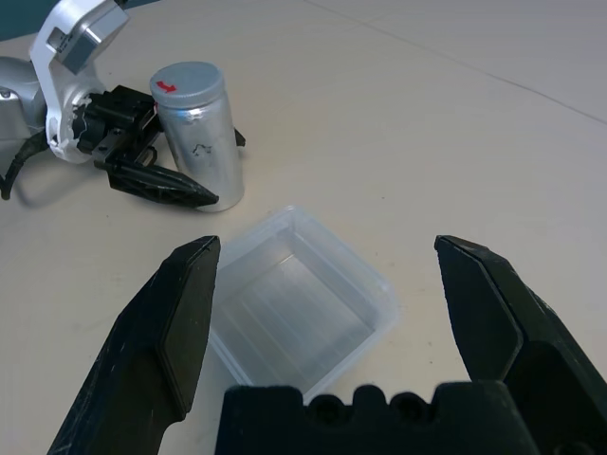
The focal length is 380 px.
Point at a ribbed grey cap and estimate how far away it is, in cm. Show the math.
Position in the image: (186, 84)
Edges: (150, 84), (223, 84)
Size in the image = 223 - 150 = 73 px
True size ~ 5.0 cm
Distance from the camera = focal length * true size / size in the image = 380 * 5.0 / 73 = 26.0 cm
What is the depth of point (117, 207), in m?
0.338
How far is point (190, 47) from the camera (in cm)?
57.2
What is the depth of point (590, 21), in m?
0.583
